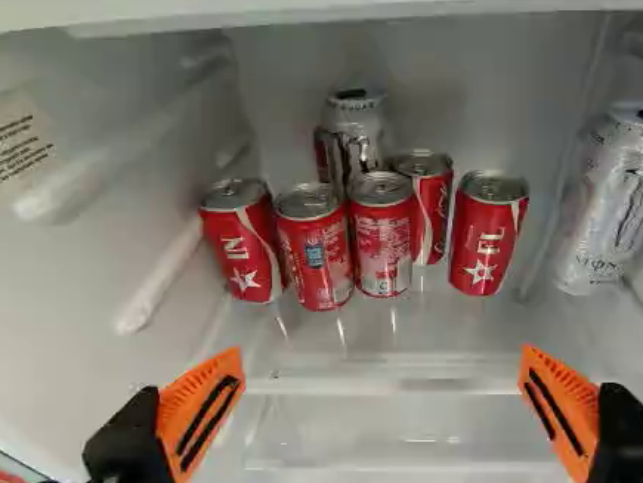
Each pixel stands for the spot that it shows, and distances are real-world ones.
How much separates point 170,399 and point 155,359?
5.31 inches

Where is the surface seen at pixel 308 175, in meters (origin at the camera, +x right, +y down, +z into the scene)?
(-0.013, -0.080, 0.452)

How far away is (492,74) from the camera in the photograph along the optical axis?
1.193 ft

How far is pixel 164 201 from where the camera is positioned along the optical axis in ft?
0.924

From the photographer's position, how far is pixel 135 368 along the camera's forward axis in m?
0.242

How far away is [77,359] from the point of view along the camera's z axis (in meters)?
0.204

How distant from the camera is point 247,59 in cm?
40.0

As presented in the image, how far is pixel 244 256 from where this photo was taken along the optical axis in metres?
0.306

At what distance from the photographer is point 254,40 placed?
39.0 centimetres

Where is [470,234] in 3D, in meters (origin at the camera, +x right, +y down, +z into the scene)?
(0.122, -0.006, 0.275)

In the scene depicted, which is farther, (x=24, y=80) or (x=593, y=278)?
(x=593, y=278)

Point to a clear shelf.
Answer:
(379, 333)

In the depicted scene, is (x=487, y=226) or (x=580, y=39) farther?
(x=580, y=39)

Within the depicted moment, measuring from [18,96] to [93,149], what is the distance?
0.139ft

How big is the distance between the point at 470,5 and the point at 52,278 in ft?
0.726

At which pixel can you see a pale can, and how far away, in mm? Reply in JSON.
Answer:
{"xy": [621, 198], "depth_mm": 227}

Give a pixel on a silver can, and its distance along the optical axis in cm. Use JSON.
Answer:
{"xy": [354, 118], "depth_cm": 29.9}

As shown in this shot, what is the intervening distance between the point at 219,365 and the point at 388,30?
34.9 cm

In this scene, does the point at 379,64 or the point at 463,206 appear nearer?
the point at 463,206

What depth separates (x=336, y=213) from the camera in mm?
268
